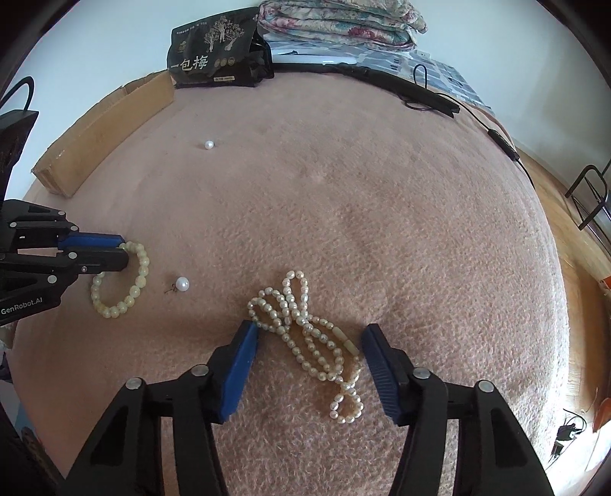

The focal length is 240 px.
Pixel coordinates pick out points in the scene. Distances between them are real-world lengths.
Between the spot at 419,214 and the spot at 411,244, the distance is 3.0 cm.
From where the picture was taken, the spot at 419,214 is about 15.4 cm away.
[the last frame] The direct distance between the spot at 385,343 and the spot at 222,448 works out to 9.6 cm.
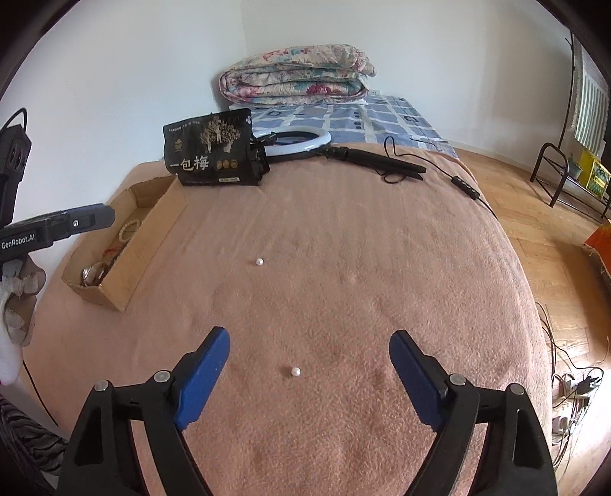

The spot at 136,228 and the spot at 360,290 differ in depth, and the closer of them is the spot at 360,290.
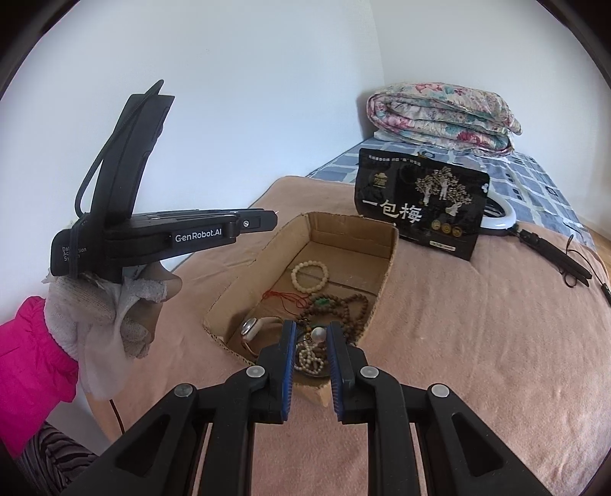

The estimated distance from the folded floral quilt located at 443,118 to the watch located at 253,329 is 110.4 cm.
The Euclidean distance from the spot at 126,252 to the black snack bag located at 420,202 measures 39.4 cm.
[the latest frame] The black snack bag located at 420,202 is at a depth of 35.2 cm.
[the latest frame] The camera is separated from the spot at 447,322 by 26.2 cm.
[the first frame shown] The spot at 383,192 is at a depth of 16.3 cm.
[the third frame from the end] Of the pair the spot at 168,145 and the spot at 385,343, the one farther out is the spot at 168,145.
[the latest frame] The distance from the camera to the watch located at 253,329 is 27.6 cm.
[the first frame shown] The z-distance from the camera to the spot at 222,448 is 8.5 cm.
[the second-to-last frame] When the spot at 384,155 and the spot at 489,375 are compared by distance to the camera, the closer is the spot at 489,375.
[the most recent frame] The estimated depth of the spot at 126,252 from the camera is 9.2 cm.
